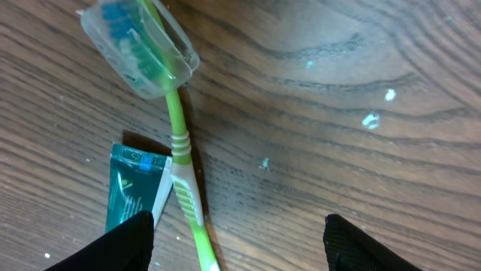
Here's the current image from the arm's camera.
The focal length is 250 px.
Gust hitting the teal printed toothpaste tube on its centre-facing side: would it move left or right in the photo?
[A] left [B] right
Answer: A
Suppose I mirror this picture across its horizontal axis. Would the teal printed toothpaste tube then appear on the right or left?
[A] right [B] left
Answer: B
